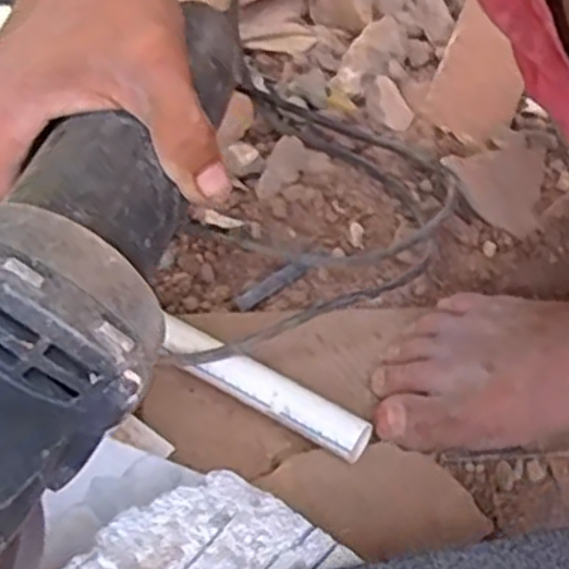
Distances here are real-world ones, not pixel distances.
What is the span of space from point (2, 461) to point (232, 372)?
211mm

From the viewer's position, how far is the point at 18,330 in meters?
0.239

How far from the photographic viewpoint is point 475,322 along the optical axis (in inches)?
18.30

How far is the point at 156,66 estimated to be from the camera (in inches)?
12.06

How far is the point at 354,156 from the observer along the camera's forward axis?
1.876ft

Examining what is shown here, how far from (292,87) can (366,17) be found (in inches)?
3.23

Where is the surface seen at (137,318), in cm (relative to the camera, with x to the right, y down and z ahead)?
(-4.3, 1.1, 25.9)

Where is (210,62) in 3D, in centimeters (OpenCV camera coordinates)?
(-3.0, -9.1, 37.3)

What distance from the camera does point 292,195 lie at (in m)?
0.549

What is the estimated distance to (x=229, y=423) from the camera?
1.480ft

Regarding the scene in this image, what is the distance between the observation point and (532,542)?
31.0 cm

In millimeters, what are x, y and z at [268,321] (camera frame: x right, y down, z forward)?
(-8, 22, 493)

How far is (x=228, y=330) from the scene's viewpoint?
485 millimetres

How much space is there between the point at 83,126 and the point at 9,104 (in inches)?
1.01

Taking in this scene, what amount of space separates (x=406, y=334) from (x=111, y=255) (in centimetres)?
24.7

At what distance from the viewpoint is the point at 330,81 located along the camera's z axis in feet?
1.984
